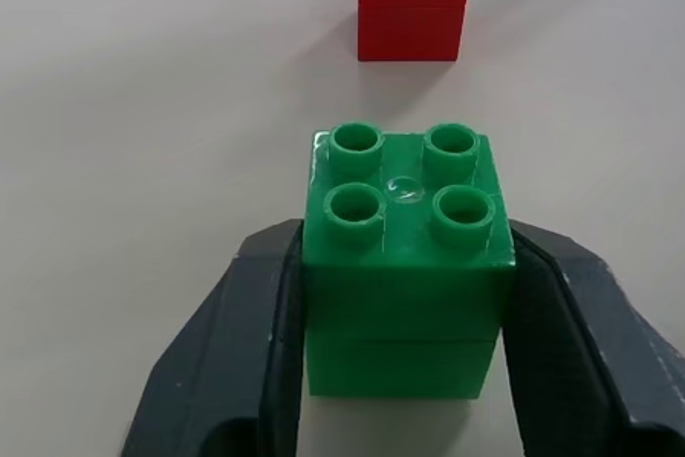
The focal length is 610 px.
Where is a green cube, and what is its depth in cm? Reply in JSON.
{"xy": [407, 231], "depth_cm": 8.9}
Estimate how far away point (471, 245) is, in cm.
8.5
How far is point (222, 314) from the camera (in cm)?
7.2
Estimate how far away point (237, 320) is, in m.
0.071
